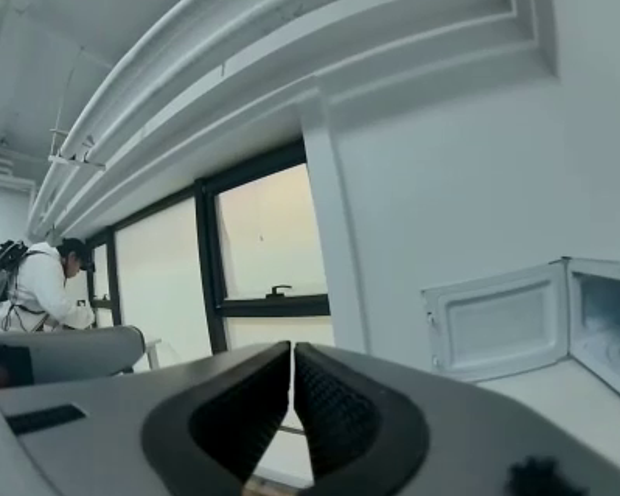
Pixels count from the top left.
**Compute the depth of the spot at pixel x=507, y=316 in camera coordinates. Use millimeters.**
About 444 millimetres.

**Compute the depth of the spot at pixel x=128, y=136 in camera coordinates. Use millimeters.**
About 1115 millimetres.

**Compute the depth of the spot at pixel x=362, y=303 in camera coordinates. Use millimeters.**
About 819 millimetres.

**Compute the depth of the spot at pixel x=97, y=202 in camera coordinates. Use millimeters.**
About 1887 millimetres.

